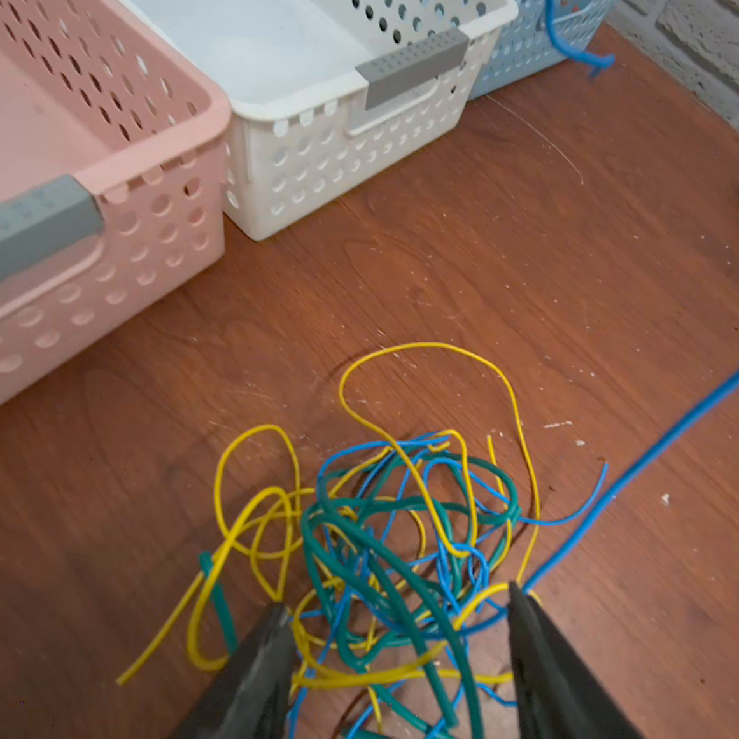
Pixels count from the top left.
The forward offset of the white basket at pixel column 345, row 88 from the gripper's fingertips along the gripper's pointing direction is 15.5 cm.
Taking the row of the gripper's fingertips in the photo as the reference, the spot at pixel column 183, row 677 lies below it.
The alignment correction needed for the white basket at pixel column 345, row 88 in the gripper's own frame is 2.6 cm left and 10.5 cm up.
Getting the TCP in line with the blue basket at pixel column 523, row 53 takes 9.5 cm right and 14.4 cm up.
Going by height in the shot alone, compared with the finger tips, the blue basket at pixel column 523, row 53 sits higher.
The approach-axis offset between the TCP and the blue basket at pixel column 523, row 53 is 35.2 cm.
